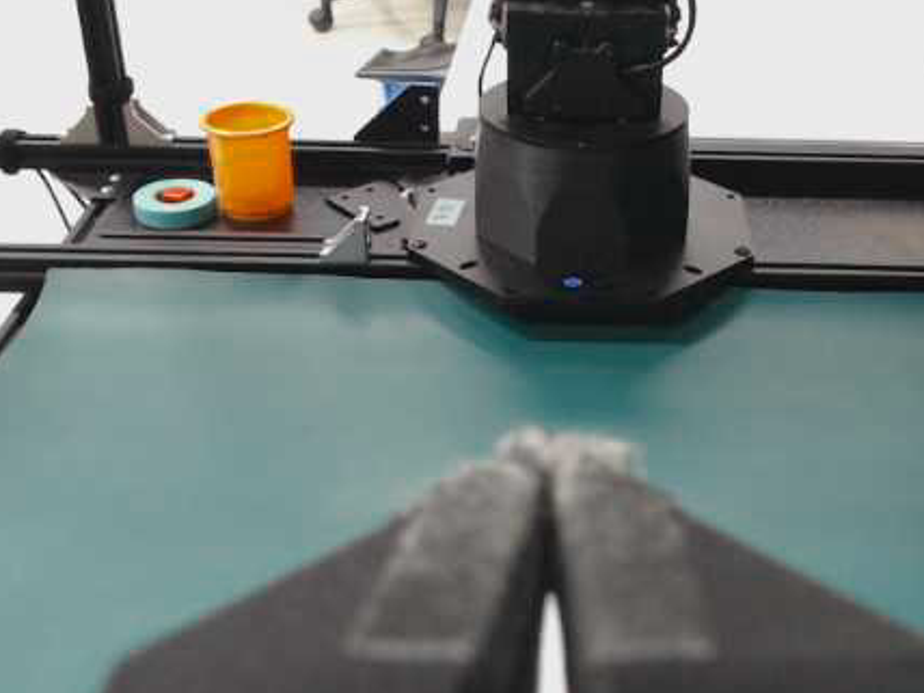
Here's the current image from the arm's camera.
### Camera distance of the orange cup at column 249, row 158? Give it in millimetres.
878 millimetres

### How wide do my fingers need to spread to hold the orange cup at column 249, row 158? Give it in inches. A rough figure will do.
2 inches

